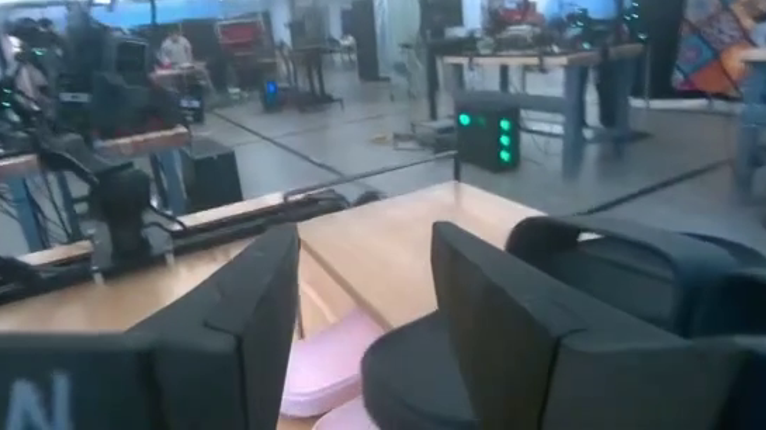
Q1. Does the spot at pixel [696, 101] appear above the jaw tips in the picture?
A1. Yes

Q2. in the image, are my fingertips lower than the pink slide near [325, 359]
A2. No

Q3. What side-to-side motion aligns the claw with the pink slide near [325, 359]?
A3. Left: 0.009 m

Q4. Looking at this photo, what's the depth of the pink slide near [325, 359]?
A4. ~0.437 m

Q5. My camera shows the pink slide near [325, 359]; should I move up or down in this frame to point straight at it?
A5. Down

